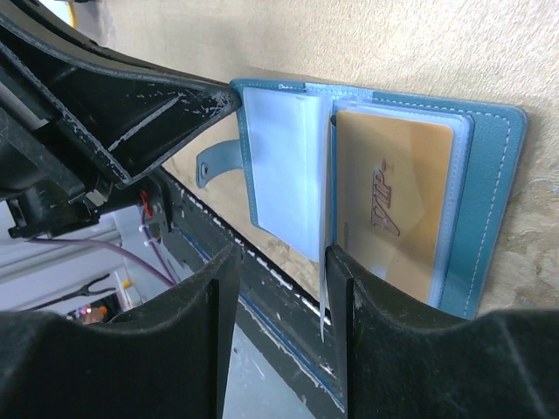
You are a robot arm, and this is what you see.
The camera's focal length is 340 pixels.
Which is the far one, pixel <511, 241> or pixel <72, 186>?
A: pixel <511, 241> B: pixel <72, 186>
B
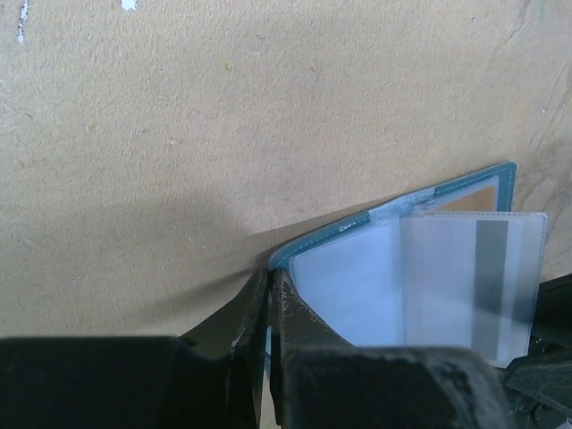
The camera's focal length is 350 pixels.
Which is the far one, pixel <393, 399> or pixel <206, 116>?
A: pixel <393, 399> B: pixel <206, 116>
B
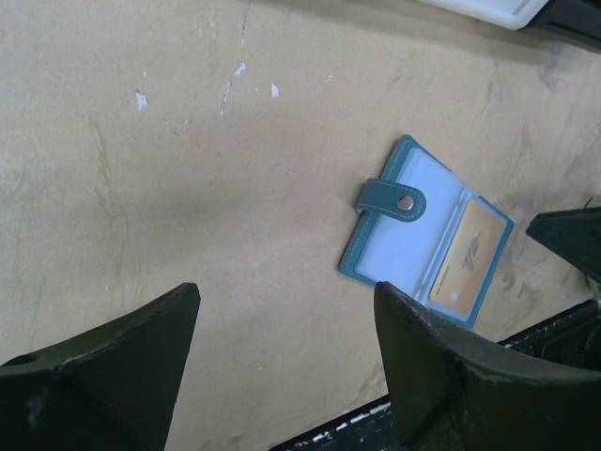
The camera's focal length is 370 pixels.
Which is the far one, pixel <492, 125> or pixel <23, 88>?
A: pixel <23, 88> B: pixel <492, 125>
B
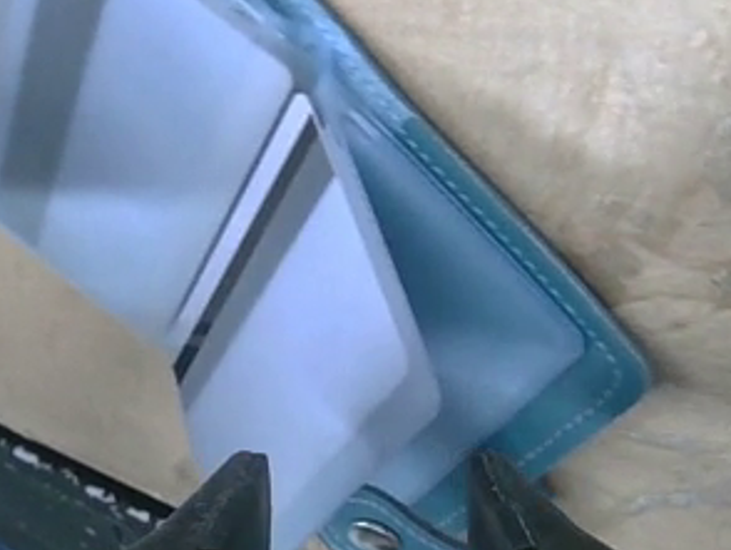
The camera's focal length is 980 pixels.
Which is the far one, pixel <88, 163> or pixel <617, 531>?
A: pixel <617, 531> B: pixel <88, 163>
B
